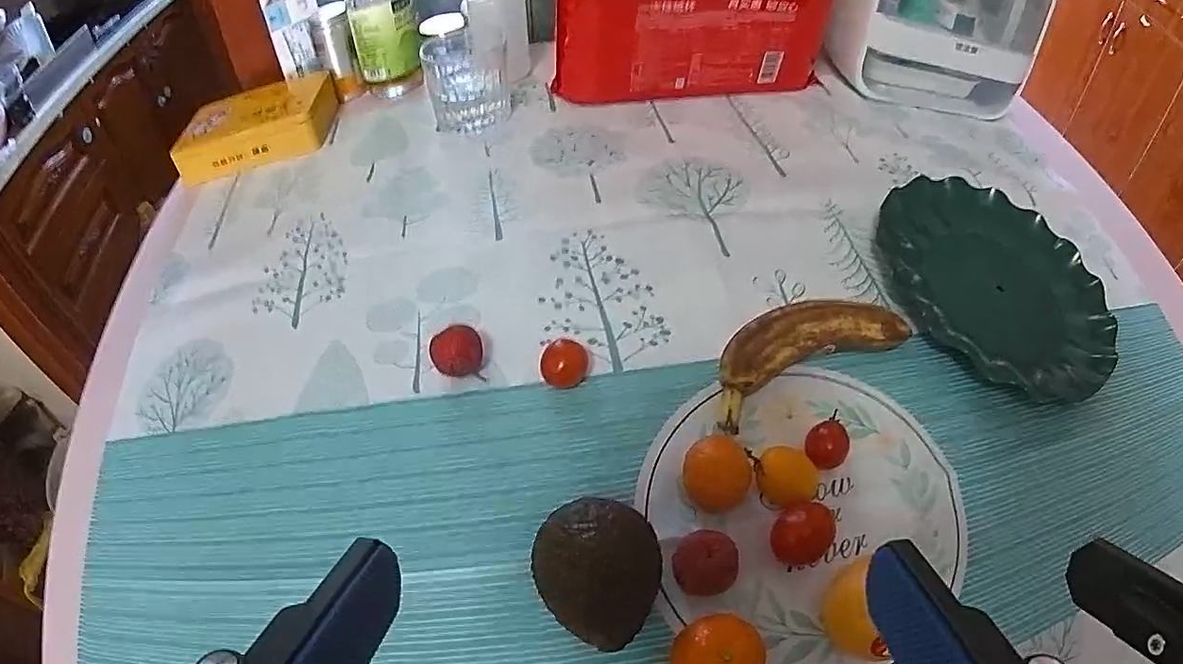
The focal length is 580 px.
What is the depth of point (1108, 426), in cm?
34.6
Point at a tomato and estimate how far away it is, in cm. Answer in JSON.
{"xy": [565, 363], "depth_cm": 34.1}
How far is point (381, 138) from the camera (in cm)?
50.8
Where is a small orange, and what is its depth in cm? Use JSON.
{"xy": [718, 660], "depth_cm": 23.7}
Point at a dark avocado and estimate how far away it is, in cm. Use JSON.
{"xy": [598, 572], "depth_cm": 24.0}
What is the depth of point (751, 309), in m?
0.394
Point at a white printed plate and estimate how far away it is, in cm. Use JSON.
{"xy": [923, 490], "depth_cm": 32.1}
